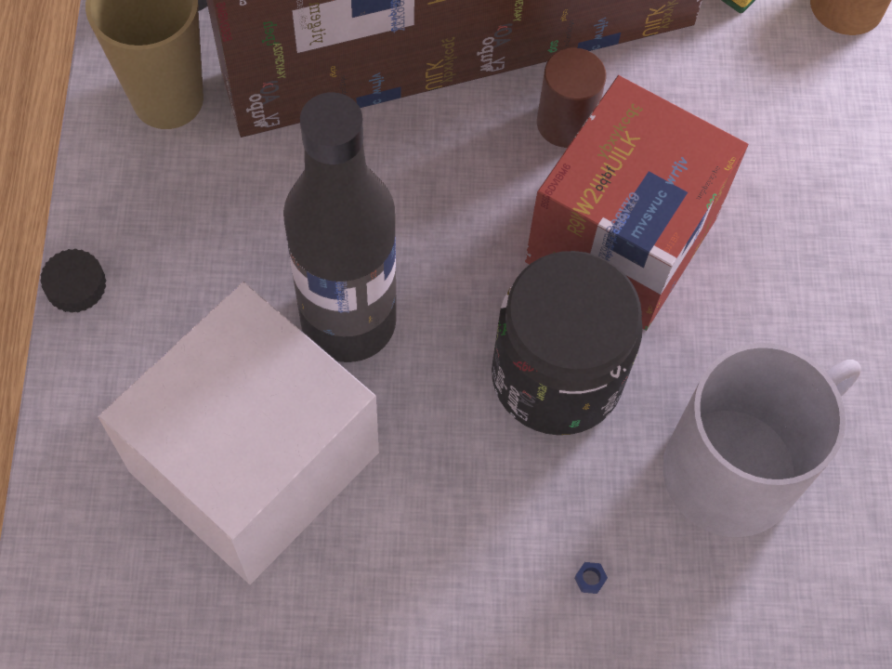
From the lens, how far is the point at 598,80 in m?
0.895

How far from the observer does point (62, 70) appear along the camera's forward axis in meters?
1.797

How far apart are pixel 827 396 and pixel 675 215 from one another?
0.135 meters

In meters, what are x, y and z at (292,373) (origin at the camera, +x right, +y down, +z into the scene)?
(-0.083, 0.021, 0.769)

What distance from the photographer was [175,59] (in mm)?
863

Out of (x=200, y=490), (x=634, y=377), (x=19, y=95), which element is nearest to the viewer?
(x=200, y=490)

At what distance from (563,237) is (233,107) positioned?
0.235m

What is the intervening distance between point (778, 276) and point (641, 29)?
0.198 meters

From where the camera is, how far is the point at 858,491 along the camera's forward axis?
2.796ft

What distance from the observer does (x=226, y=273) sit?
0.899 m

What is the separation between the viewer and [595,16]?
0.936 metres

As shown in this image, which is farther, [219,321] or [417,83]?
[417,83]

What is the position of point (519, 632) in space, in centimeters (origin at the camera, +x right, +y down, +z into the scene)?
(4.2, 17.1, 81.2)

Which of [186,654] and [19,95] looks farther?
[19,95]

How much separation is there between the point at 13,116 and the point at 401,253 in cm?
102.4

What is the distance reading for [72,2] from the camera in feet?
6.034

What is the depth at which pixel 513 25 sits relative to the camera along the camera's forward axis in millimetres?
917

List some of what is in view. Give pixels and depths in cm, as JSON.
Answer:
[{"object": "cup", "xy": [156, 68], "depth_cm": 86.4}, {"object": "nut", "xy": [595, 569], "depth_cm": 82.2}]
